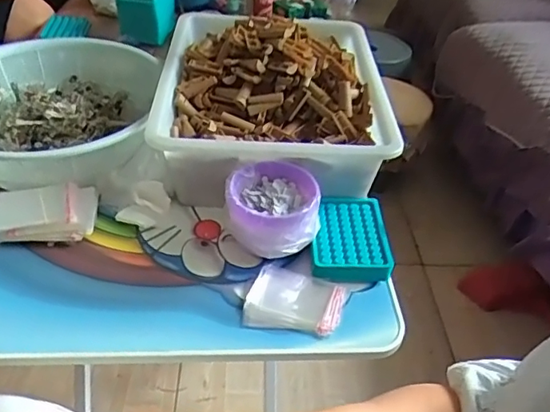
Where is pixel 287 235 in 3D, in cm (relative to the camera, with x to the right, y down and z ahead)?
(1.4, 3.4, 63.8)

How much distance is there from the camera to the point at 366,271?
64.7 centimetres

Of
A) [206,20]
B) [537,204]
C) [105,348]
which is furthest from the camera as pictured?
[537,204]

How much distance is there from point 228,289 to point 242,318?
1.83 inches

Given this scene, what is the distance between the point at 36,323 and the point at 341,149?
40.0cm

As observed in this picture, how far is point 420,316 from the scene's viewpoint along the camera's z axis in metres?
1.233

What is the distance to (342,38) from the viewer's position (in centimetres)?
91.0

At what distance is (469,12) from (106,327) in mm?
1350

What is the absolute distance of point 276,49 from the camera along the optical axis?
0.774m

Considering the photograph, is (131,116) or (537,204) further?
(537,204)

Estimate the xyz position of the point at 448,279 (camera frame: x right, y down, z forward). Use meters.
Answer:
(0.426, 0.180, 1.342)

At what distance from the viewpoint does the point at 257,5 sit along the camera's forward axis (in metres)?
1.126

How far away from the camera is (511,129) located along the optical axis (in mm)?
1211

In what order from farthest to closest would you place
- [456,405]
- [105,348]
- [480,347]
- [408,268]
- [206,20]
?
[408,268], [480,347], [206,20], [105,348], [456,405]

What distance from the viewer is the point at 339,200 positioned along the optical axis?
28.68 inches

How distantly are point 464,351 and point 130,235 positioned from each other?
81.5 cm

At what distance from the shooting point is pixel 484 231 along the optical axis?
134.9 cm

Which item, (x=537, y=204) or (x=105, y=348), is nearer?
(x=105, y=348)

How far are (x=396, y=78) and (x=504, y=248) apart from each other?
602mm

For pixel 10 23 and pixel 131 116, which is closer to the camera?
pixel 131 116

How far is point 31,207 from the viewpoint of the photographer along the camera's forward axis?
668 mm

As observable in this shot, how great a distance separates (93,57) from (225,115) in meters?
0.290

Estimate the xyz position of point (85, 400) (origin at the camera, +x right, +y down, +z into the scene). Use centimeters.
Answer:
(-31.4, 32.4, 90.8)
